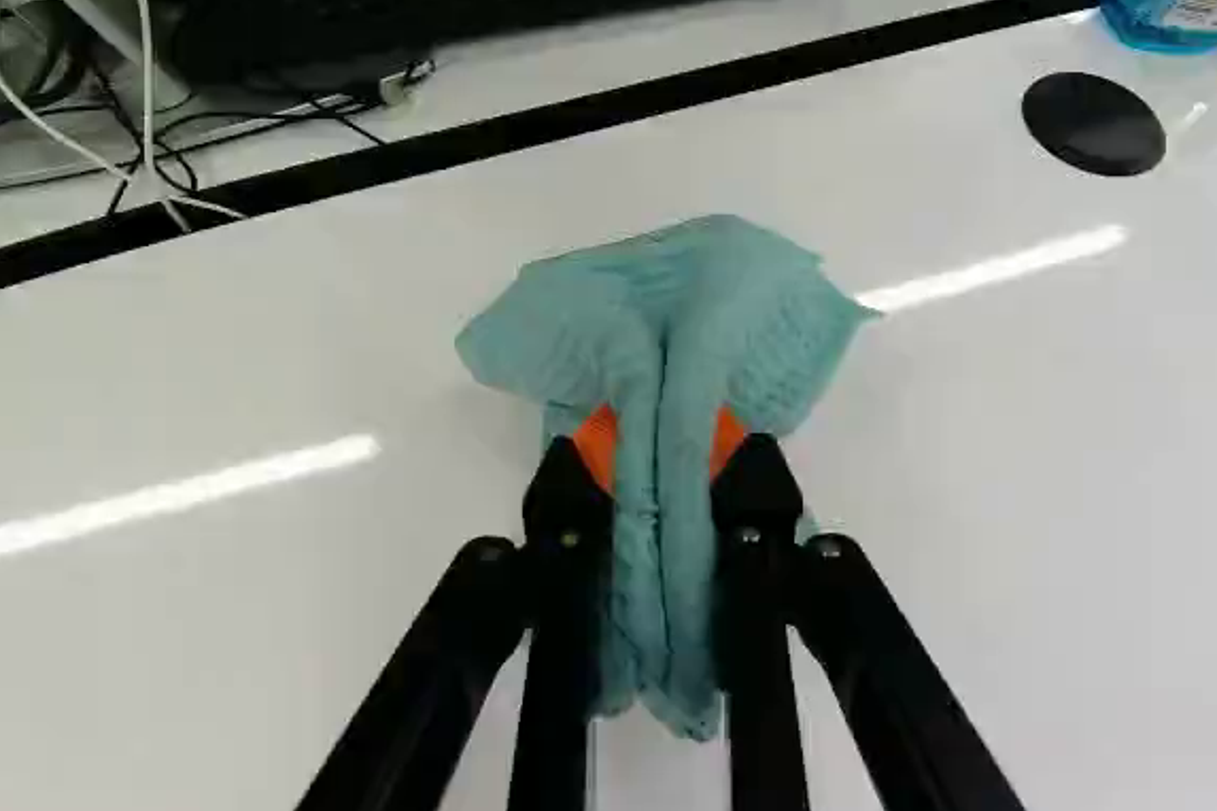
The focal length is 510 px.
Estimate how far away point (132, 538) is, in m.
0.229
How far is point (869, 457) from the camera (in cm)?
24.2
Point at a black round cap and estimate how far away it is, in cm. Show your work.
Position in the image: (1082, 117)
Endpoints: (1029, 92), (1160, 157)
Size in the image = √((1160 - 1029)² + (157 - 92)²) = 146 px
Physical size ≈ 8.9 cm
Depth = focal length × physical size / size in the image = 510 × 8.9 / 146 = 31.1 cm
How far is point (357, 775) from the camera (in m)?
0.080
